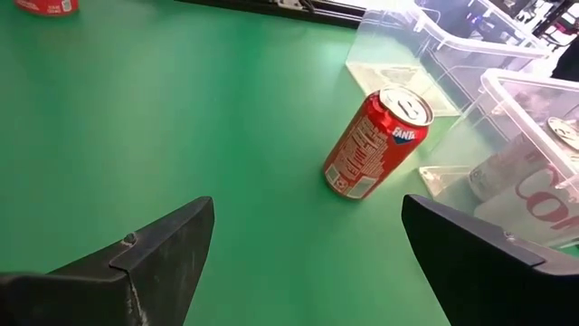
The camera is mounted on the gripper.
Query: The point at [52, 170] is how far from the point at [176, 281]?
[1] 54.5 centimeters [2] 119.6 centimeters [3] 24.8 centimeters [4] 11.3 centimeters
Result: 3
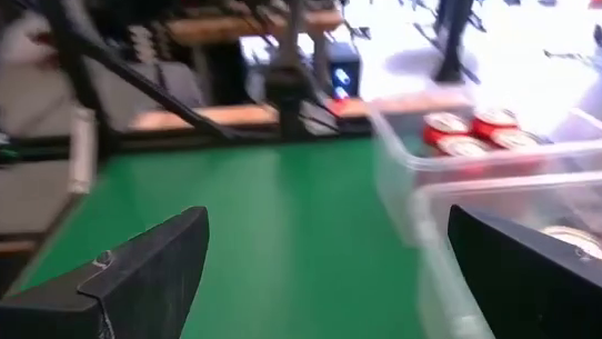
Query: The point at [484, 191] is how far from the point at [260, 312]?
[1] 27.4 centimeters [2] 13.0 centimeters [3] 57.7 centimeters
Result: 1
